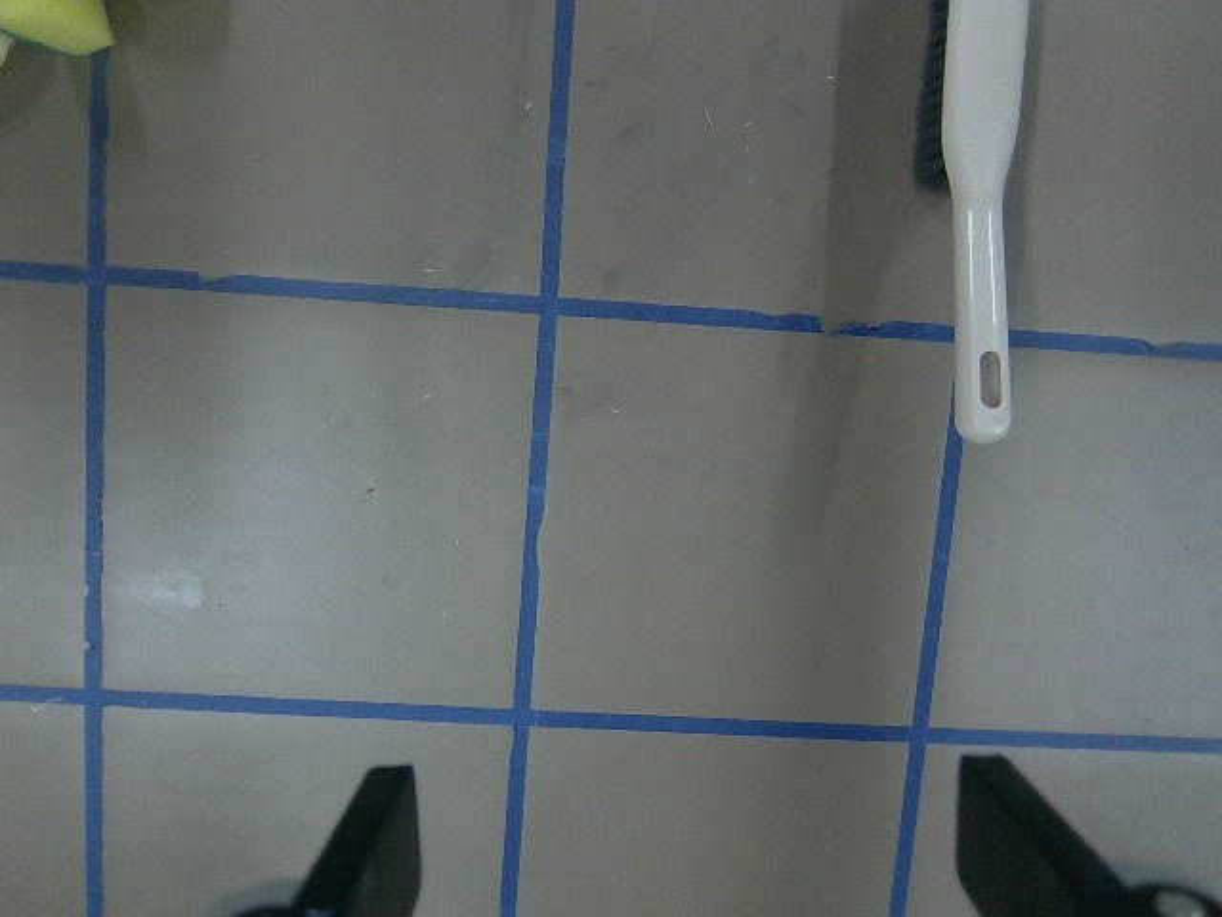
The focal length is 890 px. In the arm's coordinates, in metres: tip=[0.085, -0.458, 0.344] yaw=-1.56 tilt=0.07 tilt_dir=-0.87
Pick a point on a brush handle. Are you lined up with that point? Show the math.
Brush handle: at (986, 29)
Spot straight below the gripper: (607, 527)
Gap right in the picture ≈ 0.189 m
Gap up in the picture ≈ 0.251 m
Picture right, in the arm's axes = (cos(yaw), sin(yaw)) = (cos(-1.56), sin(-1.56)) = (0.011, -1.000)
Picture up, in the arm's axes = (-sin(yaw), cos(yaw)) = (1.000, 0.011)
Move = gap right × picture right + gap up × picture up = 0.189 × (0.011, -1.000) + 0.251 × (1.000, 0.011) = (0.253, -0.186) m
Target = tip + move = (0.085, -0.458) + (0.253, -0.186) = (0.338, -0.644) m
Distance to move = √(0.253² + (-0.186)²) = 0.314 m
Lined up (within 0.02 m)? 0.314 ≥ 0.02, so no
